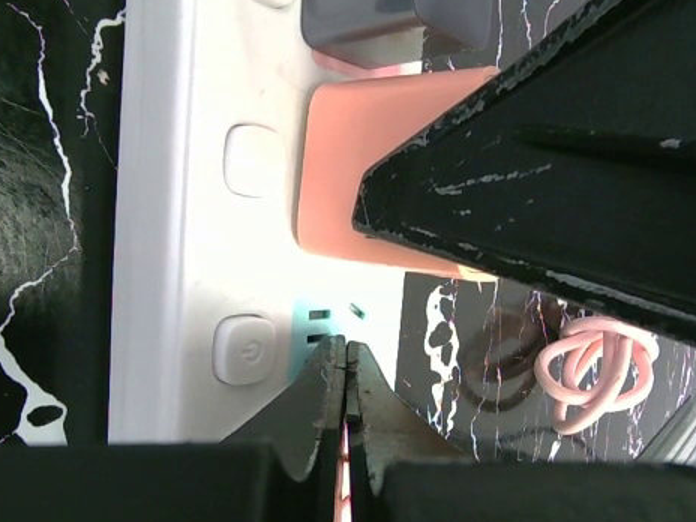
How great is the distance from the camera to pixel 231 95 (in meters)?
0.124

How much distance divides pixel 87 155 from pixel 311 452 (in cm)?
9.0

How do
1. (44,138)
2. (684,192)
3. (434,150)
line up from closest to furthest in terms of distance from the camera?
1. (684,192)
2. (434,150)
3. (44,138)

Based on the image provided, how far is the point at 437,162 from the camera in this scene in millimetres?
104

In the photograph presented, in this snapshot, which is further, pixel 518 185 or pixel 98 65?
pixel 98 65

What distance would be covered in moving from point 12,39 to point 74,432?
0.283 feet

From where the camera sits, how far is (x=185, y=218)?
12.0cm

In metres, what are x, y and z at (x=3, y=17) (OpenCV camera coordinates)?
(-0.069, -0.049, 0.118)

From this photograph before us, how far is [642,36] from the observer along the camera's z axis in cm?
8.3

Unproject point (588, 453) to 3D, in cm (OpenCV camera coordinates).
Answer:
(17.0, 13.6, 40.4)

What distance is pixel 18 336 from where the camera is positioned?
0.125m

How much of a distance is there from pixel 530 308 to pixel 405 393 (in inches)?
4.29

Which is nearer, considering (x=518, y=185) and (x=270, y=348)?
(x=518, y=185)

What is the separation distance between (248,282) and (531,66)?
0.074 m

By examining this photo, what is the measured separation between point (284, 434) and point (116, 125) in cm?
8.8

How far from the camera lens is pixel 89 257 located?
134 millimetres

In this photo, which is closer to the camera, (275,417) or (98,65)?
(275,417)

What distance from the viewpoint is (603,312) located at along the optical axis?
8.1cm

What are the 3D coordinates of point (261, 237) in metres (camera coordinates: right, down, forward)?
(-0.020, -0.005, 0.133)

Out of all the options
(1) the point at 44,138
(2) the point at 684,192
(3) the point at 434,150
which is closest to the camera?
(2) the point at 684,192

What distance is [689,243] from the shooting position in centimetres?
7.6

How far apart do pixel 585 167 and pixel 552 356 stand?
247 millimetres

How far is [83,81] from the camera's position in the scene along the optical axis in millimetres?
130
